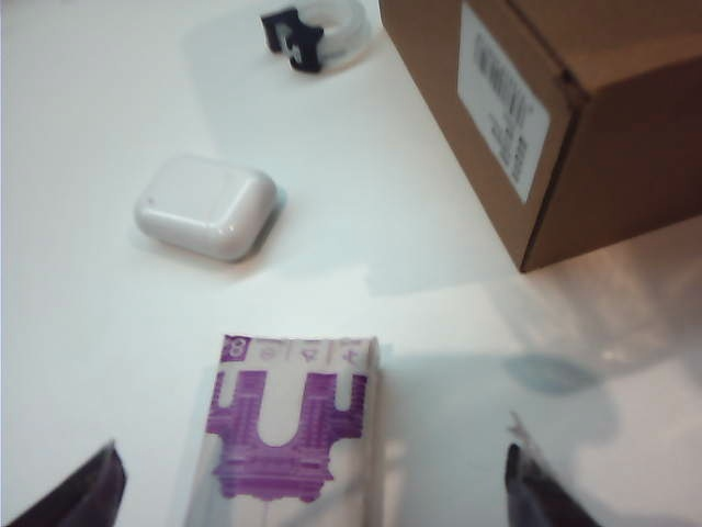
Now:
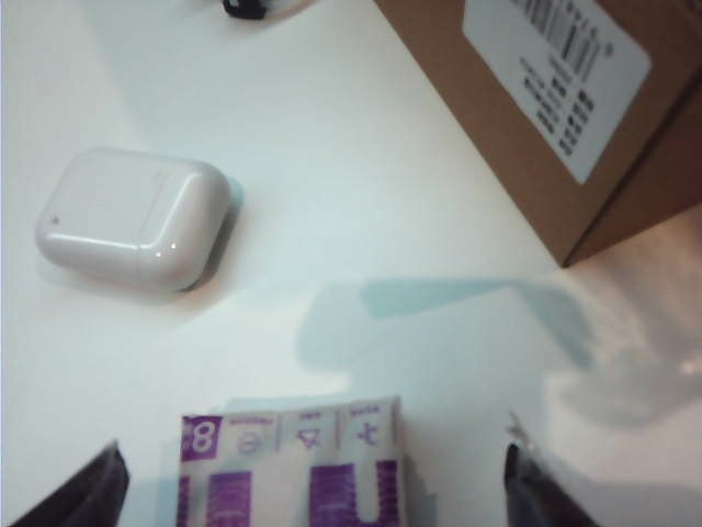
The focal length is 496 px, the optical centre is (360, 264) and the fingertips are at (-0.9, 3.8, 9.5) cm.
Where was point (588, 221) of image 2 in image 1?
[529, 232]
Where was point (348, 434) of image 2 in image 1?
[337, 355]
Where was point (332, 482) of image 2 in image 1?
[321, 383]
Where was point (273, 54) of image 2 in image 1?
[324, 99]
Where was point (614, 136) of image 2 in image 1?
[537, 168]
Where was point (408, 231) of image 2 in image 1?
[408, 235]
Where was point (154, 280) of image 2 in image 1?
[215, 249]
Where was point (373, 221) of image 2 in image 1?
[382, 226]
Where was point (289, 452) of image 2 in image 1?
[294, 362]
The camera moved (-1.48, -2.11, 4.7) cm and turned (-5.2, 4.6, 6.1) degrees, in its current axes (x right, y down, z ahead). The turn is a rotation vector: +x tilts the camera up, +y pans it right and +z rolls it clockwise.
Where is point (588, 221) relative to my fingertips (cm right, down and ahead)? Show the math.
Same point in image 1: (529, 232)
Lens distortion: small
With the camera's turn undone = (529, 232) rotated by (5.2, -4.6, -6.1) degrees = (481, 172)
Disparity in x = 481 - 588 = -107 px
Pixels from centre = 481 - 360 = 121 px
Depth = (focal length * move right - pixels from centre * move ahead) / disparity = (496 * (-1.48) - 121 * 4.7) / (-107) = (-734.08 - 568.7) / (-107) = -1302.78 / (-107) = 12.2 cm
Right of the camera = (x - centre x) * depth / focal length = (588 - 360) * 12.2 / 496 = 5.6 cm
Down from the camera = (y - centre y) * depth / focal length = (221 - 264) * 12.2 / 496 = -1.1 cm
Offset = (right, down, depth) - fingertips = (5.6, -1.1, 12.2) - (-0.9, 3.8, 9.5) = (6.5, -4.9, 2.7) cm
Between the fingers? no
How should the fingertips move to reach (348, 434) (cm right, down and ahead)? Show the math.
Same point in image 1: (337, 355)
Lens distortion: small
With the camera's turn undone = (337, 355) rotated by (5.2, -4.6, -6.1) degrees = (305, 314)
Disparity in y = 314 - 434 = -120 px
Pixels from centre = 314 - 264 = 50 px
Depth = (focal length * move down - pixels from centre * move ahead) / disparity = (496 * (-2.11) - 50 * 4.7) / (-120) = (-1046.56 - 235) / (-120) = -1281.56 / (-120) = 10.7 cm
Right of the camera = (x - centre x) * depth / focal length = (348 - 360) * 10.7 / 496 = -0.3 cm
Down from the camera = (y - centre y) * depth / focal length = (434 - 264) * 10.7 / 496 = 3.7 cm
Offset = (right, down, depth) - fingertips = (-0.3, 3.7, 10.7) - (-0.9, 3.8, 9.5) = (0.6, -0.1, 1.2) cm
Between the fingers? maybe
